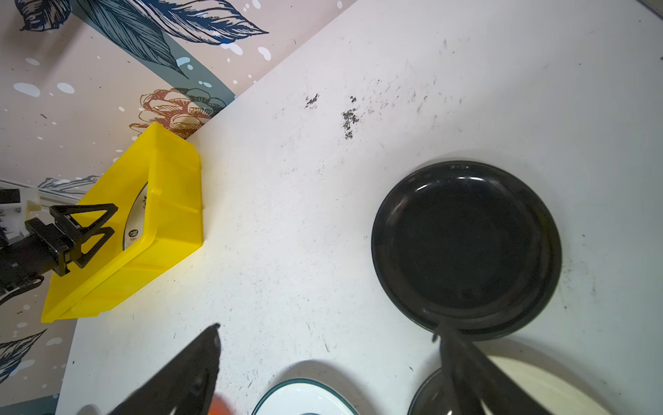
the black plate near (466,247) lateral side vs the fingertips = Right
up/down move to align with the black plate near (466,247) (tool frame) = 1.7 in down
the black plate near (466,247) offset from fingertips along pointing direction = 4.5 in
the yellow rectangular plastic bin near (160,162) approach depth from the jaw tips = 12.9 in
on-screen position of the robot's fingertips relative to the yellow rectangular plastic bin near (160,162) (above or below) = Below
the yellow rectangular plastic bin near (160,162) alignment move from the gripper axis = 11.3 in to the left, then 1.2 in down
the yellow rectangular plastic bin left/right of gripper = Left
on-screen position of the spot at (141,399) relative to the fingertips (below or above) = Below
